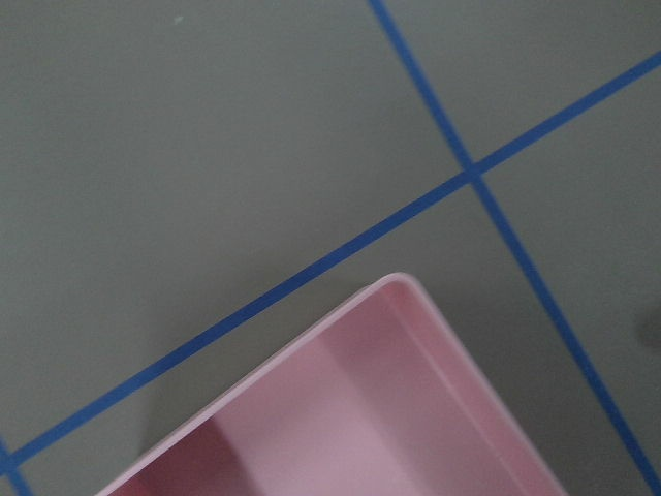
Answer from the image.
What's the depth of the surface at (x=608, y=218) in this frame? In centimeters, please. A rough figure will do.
Around 38 cm.
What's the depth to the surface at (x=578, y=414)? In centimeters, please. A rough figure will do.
Around 37 cm.
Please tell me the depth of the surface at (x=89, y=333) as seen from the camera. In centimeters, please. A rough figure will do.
Around 36 cm.
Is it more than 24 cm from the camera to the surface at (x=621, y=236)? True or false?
True.
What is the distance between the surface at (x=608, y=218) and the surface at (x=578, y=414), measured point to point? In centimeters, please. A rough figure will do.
Around 16 cm.
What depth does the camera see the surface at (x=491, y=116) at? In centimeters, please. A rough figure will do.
Around 38 cm.
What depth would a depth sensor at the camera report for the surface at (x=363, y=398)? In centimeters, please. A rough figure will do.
Around 36 cm.
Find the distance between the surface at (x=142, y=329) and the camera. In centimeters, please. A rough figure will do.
Around 36 cm.
